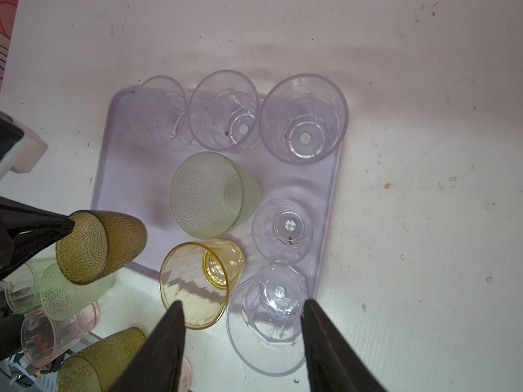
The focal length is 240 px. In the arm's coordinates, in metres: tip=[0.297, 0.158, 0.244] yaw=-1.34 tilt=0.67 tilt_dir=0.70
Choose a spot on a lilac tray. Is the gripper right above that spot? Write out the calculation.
Lilac tray: at (135, 175)
Where the gripper would land: (296, 239)
Gap right in the picture ≈ -0.259 m
Gap up in the picture ≈ 0.087 m
Picture right, in the arm's axes = (cos(yaw), sin(yaw)) = (cos(-1.34), sin(-1.34)) = (0.229, -0.973)
Picture up, in the arm's axes = (-sin(yaw), cos(yaw)) = (0.973, 0.229)
Move = gap right · picture right + gap up · picture up = -0.259 · (0.229, -0.973) + 0.087 · (0.973, 0.229) = (0.025, 0.272) m
Goal = tip + move = (0.297, 0.158) + (0.025, 0.272) = (0.322, 0.430) m
Distance to move = √(0.025² + 0.272²) = 0.273 m
Lined up (within 0.02 m)? 0.273 ≥ 0.02, so no
